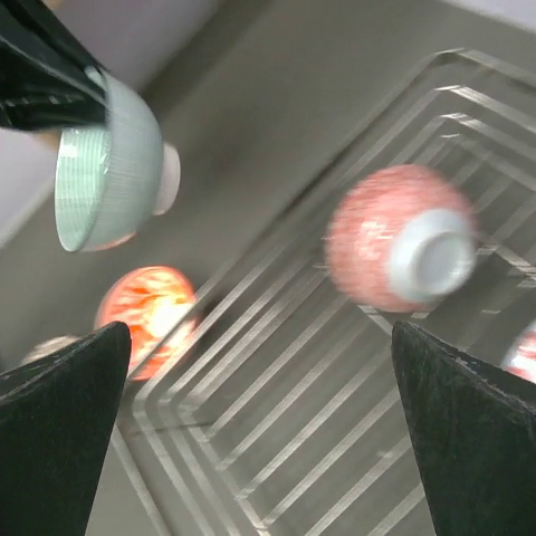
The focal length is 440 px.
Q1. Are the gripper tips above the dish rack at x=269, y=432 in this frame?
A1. Yes

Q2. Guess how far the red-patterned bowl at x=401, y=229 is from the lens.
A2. 29.1 cm

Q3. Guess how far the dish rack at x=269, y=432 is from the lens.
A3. 40.4 cm

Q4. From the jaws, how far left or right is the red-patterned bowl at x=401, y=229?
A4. Right by 9.1 cm

